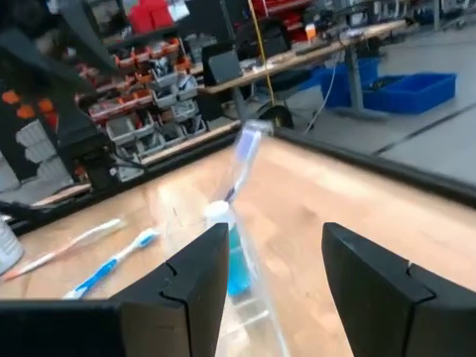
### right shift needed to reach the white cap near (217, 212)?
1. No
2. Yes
1

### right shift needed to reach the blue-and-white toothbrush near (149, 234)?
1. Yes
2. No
2

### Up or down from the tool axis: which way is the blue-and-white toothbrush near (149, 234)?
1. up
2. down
2

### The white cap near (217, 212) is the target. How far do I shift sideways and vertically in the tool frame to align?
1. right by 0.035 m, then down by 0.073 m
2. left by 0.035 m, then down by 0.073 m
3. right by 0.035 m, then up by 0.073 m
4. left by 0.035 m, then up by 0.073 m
2

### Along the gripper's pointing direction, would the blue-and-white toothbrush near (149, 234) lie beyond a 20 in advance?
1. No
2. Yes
1

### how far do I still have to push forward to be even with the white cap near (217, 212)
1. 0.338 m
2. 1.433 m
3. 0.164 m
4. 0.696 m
3

